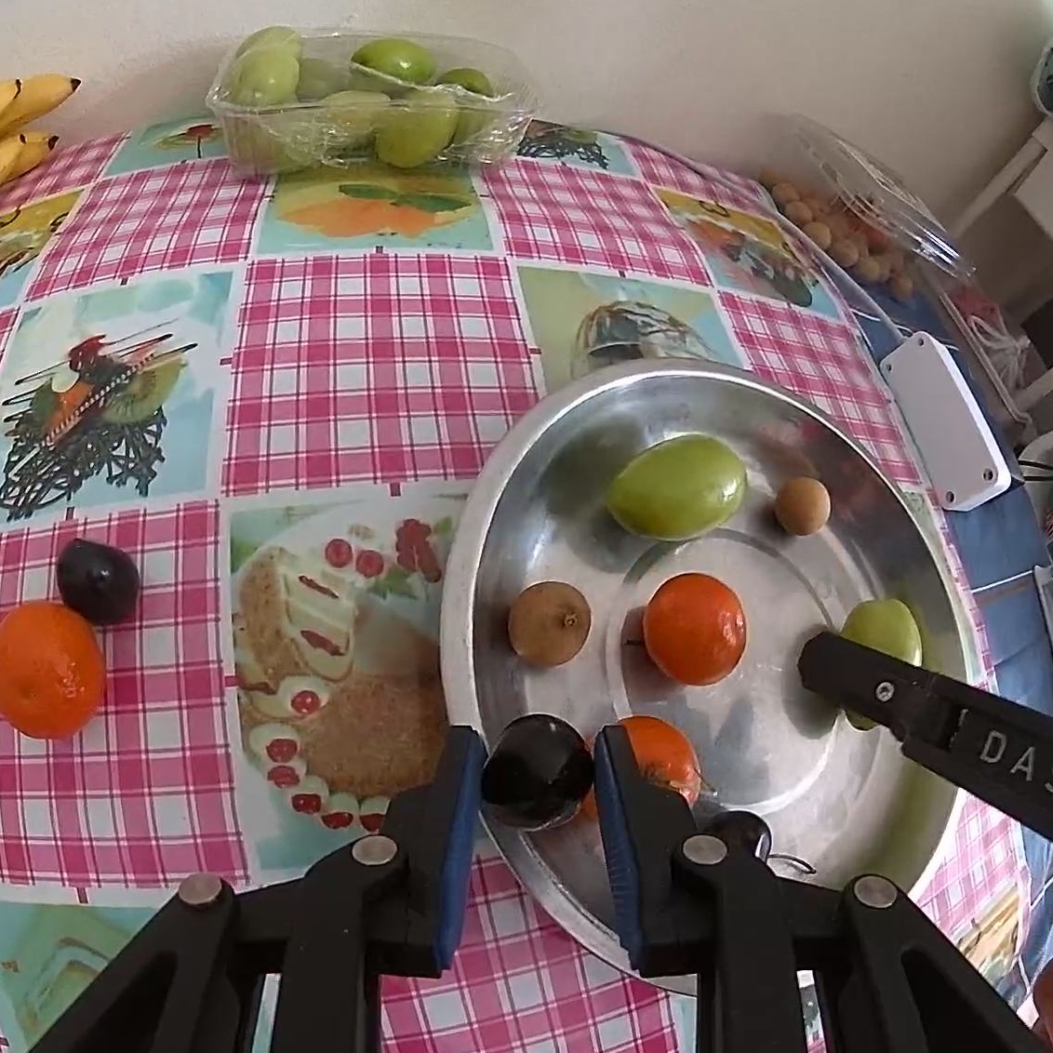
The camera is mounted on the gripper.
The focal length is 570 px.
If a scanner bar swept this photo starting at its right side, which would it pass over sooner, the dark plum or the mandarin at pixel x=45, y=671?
the dark plum
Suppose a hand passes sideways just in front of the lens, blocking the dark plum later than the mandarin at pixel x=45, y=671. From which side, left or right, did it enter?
left
